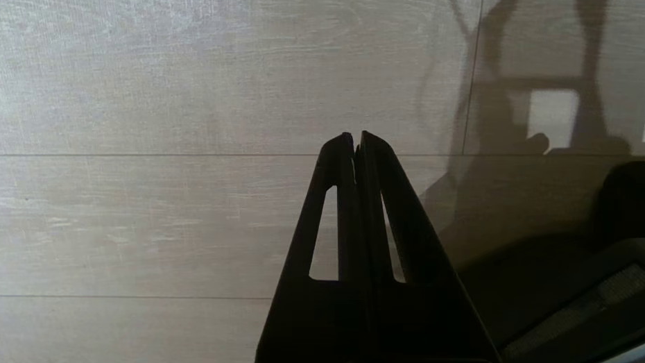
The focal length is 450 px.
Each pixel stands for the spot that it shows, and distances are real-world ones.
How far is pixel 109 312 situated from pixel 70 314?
0.056 metres

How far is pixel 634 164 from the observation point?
479 mm

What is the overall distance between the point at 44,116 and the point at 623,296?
1.809ft

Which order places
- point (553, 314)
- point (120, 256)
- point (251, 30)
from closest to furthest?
point (553, 314) → point (251, 30) → point (120, 256)

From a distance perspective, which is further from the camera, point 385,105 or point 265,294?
point 265,294

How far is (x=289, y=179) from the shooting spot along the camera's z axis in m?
0.506

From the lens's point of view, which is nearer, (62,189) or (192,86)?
(192,86)

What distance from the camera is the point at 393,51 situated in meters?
0.445

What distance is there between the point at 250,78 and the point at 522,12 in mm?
272

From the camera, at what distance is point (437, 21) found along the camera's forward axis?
1.419 ft

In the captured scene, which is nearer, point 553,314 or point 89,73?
point 553,314

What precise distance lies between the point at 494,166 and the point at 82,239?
19.30 inches

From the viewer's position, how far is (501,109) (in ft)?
1.542

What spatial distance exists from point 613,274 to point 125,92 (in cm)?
46.5

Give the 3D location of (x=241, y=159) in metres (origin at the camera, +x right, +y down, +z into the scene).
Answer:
(-0.089, -0.025, 0.495)

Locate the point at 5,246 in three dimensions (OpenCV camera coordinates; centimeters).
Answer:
(-39.3, 8.0, 55.5)

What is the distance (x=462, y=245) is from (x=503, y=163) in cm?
11.1

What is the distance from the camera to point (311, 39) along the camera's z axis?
44.0 cm

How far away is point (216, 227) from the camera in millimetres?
534

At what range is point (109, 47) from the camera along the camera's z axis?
17.49 inches

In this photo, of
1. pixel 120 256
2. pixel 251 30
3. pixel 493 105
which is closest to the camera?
pixel 251 30

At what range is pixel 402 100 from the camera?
467 mm

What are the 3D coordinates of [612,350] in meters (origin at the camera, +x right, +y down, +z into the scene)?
(0.187, 0.109, 0.296)
